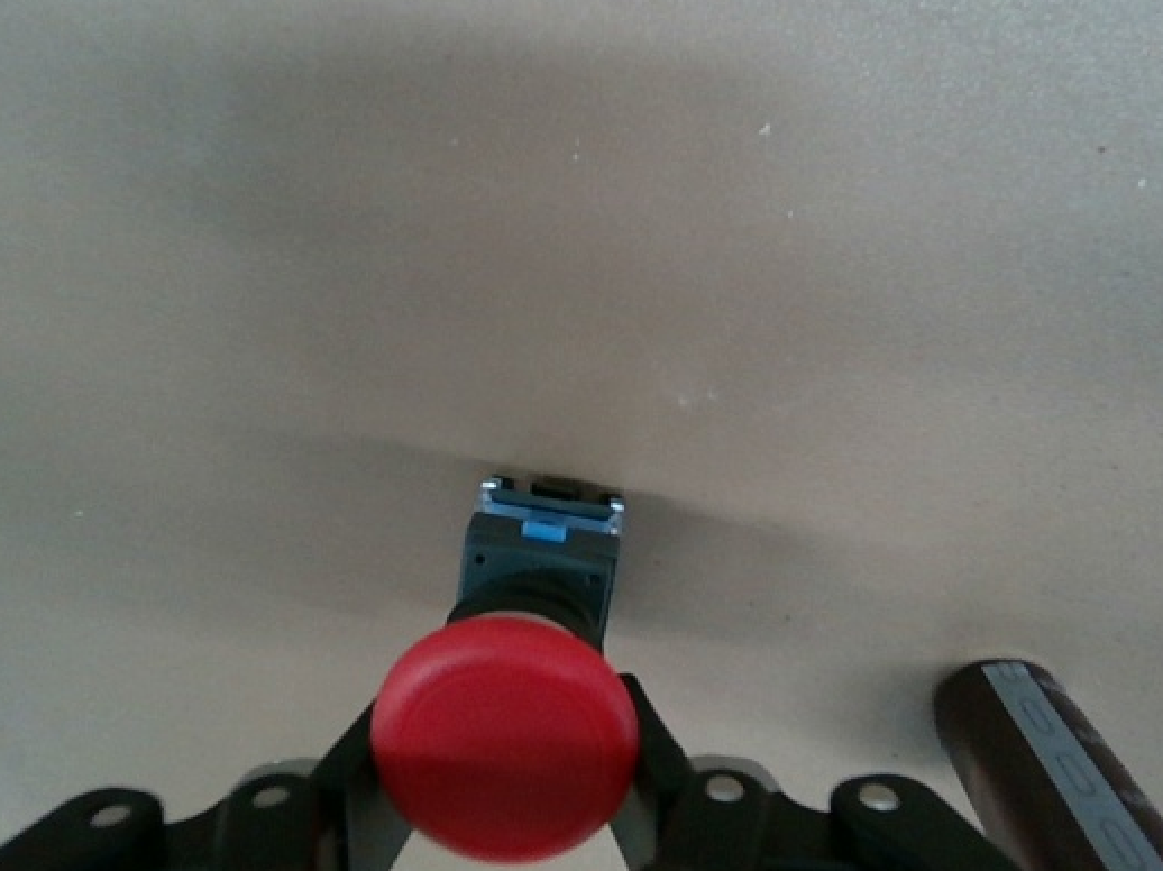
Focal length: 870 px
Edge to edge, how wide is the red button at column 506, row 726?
3.9 cm
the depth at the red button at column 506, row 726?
12.6 cm
